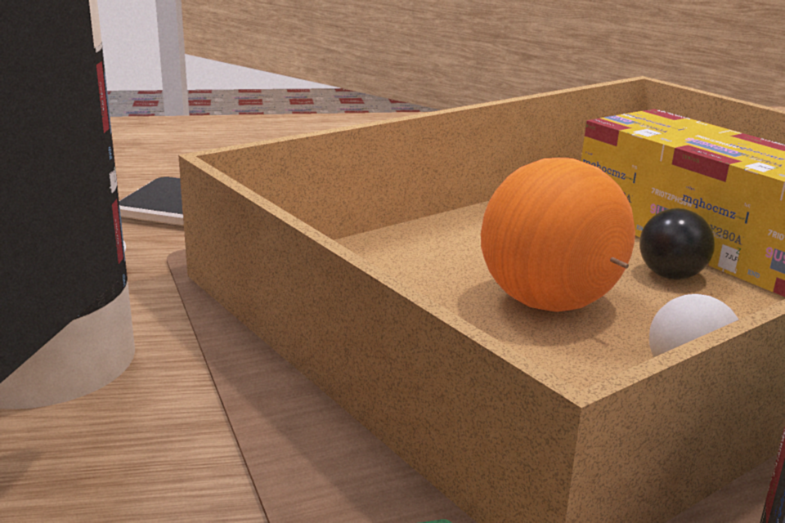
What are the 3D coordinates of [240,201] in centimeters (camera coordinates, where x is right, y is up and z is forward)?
(-7.6, 3.0, 43.7)

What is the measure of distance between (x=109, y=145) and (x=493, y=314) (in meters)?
0.218

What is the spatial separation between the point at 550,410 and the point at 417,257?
0.889ft

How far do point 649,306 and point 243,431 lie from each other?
0.801 ft

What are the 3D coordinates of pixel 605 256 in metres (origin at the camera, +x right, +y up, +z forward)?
(0.108, 0.003, 0.446)

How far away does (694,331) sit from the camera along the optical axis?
1.307 feet

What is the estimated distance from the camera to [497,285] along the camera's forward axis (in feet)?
1.686

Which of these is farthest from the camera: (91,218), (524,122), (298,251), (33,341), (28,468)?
(524,122)

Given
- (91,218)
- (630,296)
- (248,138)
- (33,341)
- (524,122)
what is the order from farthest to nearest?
(248,138)
(524,122)
(630,296)
(91,218)
(33,341)

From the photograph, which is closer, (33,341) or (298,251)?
(33,341)

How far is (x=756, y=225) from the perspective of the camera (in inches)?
20.15

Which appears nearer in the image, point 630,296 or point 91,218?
point 91,218

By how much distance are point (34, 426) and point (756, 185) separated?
0.404 meters

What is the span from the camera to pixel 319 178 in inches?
21.43

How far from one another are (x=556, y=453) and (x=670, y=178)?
0.316m

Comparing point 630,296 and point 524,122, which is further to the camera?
point 524,122

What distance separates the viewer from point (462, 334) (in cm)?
31.3

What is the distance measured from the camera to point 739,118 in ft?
2.101

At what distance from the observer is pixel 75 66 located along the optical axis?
0.310 m

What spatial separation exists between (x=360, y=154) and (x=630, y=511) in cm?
30.7

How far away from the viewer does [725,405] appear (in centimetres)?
33.1

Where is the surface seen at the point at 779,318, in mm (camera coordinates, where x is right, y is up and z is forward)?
(147, -22, 333)

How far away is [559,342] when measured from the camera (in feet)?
1.490
